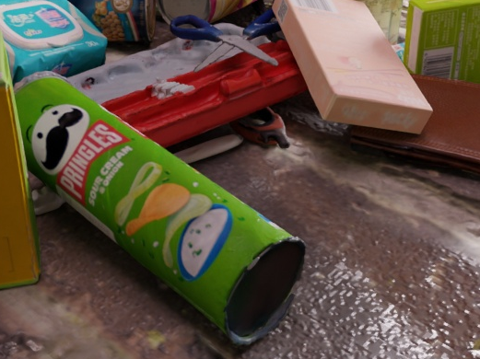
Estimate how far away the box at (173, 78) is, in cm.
71.2
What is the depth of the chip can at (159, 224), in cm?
54.9
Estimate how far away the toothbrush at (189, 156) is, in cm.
64.1
